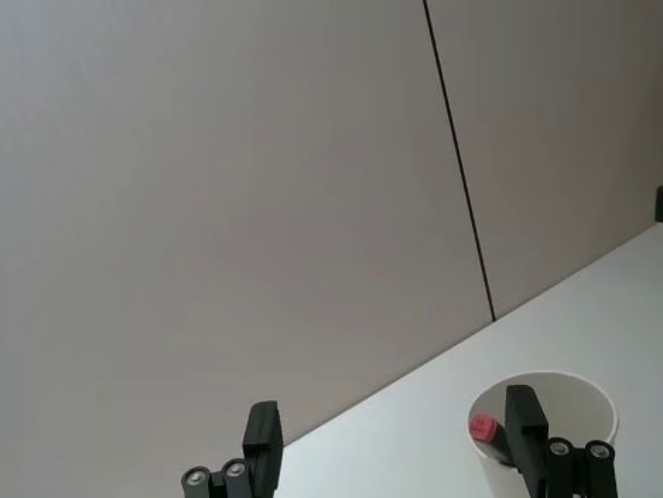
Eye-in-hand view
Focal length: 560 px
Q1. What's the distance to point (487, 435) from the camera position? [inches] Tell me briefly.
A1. Point (487, 435) has a depth from the camera of 11.0 in.

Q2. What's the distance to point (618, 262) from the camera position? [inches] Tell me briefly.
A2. Point (618, 262) has a depth from the camera of 26.2 in.

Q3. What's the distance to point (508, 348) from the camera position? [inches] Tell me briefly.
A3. Point (508, 348) has a depth from the camera of 22.8 in.

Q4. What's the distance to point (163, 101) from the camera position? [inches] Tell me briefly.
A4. Point (163, 101) has a depth from the camera of 17.4 in.

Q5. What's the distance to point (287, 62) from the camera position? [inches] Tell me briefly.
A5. Point (287, 62) has a depth from the camera of 18.7 in.

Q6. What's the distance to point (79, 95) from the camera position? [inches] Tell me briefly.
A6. Point (79, 95) has a depth from the camera of 16.4 in.

